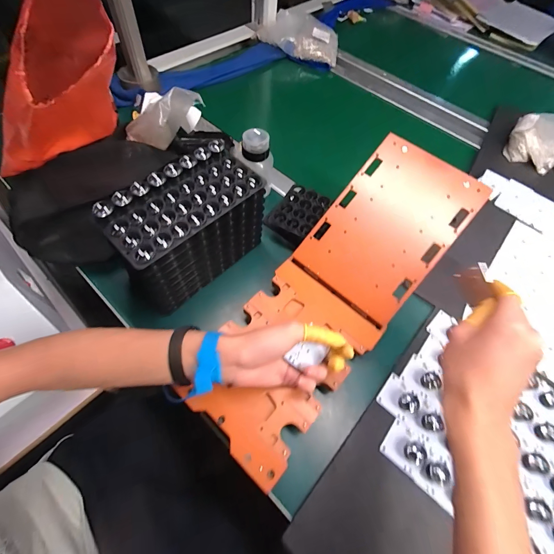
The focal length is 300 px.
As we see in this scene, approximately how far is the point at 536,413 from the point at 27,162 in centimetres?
82.2

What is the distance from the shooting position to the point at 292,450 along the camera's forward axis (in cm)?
37.1

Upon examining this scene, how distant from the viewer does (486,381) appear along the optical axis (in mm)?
270

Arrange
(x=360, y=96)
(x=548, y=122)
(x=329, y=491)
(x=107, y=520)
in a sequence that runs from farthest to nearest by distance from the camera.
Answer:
(x=360, y=96) > (x=548, y=122) > (x=107, y=520) > (x=329, y=491)

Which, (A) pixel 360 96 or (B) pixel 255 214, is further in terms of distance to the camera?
(A) pixel 360 96

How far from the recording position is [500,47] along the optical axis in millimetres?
941

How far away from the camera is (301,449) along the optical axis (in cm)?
37.2

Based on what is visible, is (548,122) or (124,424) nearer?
(124,424)

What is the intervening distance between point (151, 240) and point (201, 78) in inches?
23.10

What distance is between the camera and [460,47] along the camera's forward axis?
0.954 meters

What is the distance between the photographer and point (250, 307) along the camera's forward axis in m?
0.410

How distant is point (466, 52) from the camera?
950 mm

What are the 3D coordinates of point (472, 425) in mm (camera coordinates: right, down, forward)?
(168, 127, 264)

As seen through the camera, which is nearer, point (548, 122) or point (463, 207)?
point (463, 207)

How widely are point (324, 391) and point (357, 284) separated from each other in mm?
152

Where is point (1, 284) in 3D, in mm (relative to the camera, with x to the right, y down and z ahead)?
(-431, 11, 455)

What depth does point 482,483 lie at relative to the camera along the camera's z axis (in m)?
0.239

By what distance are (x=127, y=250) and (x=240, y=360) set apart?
169 millimetres

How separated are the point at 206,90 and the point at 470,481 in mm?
830

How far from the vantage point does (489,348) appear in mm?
274

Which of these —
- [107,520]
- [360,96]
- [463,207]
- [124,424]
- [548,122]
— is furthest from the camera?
[360,96]

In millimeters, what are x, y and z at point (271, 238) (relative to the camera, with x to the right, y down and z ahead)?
(-11, -66, 502)

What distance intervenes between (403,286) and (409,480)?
226 mm
